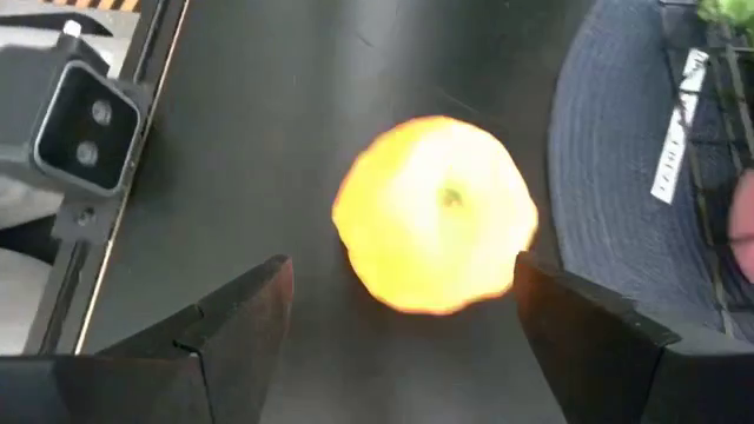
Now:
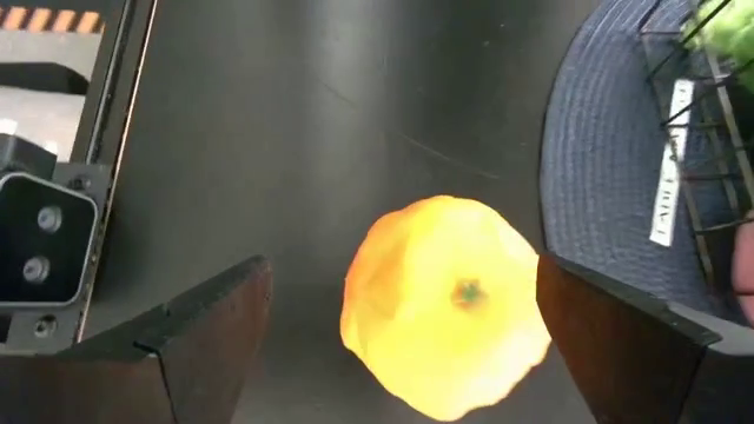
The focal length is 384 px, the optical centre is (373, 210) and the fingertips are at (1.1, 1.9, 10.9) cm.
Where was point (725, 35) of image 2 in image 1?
[740, 5]
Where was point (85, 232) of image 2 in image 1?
[128, 134]
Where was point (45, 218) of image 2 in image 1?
[97, 111]
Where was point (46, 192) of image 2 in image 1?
[99, 89]
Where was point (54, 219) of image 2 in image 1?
[105, 114]
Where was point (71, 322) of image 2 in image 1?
[108, 217]
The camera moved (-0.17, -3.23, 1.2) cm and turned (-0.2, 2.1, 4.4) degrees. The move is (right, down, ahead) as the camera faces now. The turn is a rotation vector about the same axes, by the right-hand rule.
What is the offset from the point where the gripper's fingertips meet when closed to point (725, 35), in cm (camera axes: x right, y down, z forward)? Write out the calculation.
In image 1: (740, 5)
Lens distortion: small
Without the rotation = (740, 5) rotated by (0.2, -2.1, -4.4) degrees = (699, -16)
Disparity in y = -16 - 35 = -51 px
Pixels from centre = -16 - 210 = -226 px
Depth = (focal length * move down - pixels from centre * move ahead) / disparity = (384 * (-3.23) - (-226) * 1.2) / (-51) = (-1240.32 - (-271.2)) / (-51) = -969.12 / (-51) = 19.0 cm
Right of the camera ~ 17.6 cm
Down from the camera ~ -8.7 cm
From the fingertips = (right, down, depth) - fingertips = (17.6, -8.7, 19.0) - (1.1, 1.9, 10.9) = (16.5, -10.6, 8.1) cm
Is that point where the fingertips would close? no
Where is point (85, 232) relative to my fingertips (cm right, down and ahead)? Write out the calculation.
In image 1: (128, 134)
Lens distortion: small
Without the rotation = (128, 134) rotated by (0.2, -2.1, -4.4) degrees = (102, 151)
Disparity in y = 151 - 232 = -81 px
Pixels from centre = 151 - 210 = -59 px
Depth = (focal length * move down - pixels from centre * move ahead) / disparity = (384 * (-3.23) - (-59) * 1.2) / (-81) = (-1240.32 - (-70.8)) / (-81) = -1169.52 / (-81) = 14.4 cm
Right of the camera ~ -11.0 cm
Down from the camera ~ 0.9 cm
From the fingertips = (right, down, depth) - fingertips = (-11.0, 0.9, 14.4) - (1.1, 1.9, 10.9) = (-12.1, -1.0, 3.5) cm
Is that point where the fingertips would close? no
